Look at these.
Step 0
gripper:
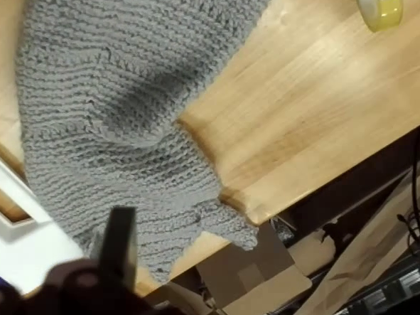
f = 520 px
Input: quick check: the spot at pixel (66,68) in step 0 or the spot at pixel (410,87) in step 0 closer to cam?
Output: The spot at pixel (66,68) in step 0.
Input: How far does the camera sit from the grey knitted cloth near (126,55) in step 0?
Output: It's about 13.6 inches away.
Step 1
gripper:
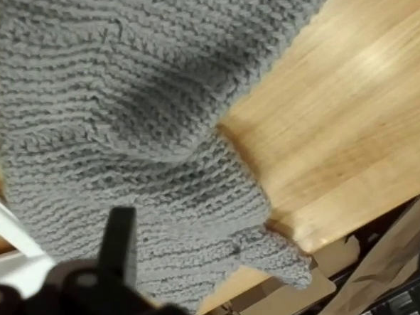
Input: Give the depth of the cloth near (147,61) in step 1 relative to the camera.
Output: The camera is 9.9 inches from the cloth near (147,61) in step 1.
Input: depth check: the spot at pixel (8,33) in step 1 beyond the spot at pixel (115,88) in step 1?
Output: Nope
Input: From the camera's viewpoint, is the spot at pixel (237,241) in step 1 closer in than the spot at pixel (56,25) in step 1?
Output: Nope
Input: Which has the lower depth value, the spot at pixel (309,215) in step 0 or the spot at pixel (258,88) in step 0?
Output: The spot at pixel (258,88) in step 0 is closest.
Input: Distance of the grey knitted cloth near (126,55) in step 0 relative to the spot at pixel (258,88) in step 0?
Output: It's about 4.1 inches.
